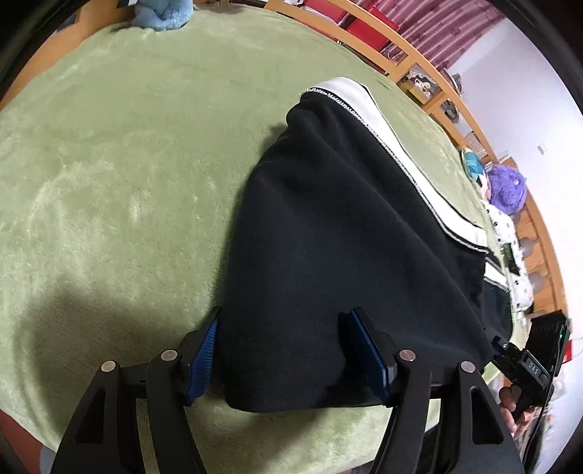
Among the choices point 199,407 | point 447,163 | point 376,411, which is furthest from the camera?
point 447,163

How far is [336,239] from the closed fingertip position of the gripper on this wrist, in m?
0.05

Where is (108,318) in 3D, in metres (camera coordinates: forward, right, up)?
(0.077, -0.084, -0.031)

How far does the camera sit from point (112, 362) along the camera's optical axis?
0.06 meters

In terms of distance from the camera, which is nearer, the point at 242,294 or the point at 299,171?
the point at 242,294

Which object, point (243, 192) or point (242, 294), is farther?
point (243, 192)

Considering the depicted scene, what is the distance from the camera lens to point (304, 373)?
91 millimetres

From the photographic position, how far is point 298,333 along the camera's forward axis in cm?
10.1

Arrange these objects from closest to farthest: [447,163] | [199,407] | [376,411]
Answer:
[199,407], [376,411], [447,163]

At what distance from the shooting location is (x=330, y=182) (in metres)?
0.14

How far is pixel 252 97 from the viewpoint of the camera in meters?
0.20

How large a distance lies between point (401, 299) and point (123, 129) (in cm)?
23.5

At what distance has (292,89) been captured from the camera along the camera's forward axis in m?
0.25

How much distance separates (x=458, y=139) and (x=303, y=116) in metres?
1.43

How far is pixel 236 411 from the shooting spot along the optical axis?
0.292ft

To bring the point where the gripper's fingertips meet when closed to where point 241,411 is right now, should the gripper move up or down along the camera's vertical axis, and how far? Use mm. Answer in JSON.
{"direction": "down", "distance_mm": 44}

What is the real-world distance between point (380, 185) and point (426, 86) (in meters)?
2.09

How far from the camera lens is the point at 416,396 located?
4.8 centimetres

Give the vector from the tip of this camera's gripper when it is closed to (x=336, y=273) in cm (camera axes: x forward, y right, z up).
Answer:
(-0.3, 2.8, 2.3)

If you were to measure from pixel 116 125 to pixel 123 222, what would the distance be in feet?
0.30

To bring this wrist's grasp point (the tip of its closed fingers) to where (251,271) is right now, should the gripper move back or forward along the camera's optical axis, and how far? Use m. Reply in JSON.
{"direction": "back", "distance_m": 0.021}

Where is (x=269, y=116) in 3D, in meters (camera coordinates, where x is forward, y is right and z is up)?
(0.196, -0.019, 0.137)

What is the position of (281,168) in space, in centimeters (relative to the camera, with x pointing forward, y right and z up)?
(14.5, -0.4, 5.7)

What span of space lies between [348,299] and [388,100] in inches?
28.35

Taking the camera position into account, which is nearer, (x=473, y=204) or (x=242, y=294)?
(x=242, y=294)

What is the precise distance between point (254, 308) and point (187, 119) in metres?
0.16

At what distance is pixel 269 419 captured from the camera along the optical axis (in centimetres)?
9.4
